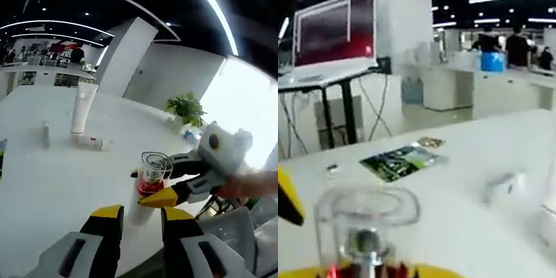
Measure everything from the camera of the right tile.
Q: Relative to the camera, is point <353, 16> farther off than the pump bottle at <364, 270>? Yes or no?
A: yes
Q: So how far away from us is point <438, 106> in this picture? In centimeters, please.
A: ~395.9 centimeters
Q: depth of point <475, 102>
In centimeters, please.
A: ~319.0 centimeters
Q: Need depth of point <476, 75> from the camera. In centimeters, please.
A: ~305.0 centimeters
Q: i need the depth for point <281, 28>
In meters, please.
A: ~4.108 meters
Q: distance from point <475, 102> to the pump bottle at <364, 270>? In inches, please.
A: ~128.4 inches
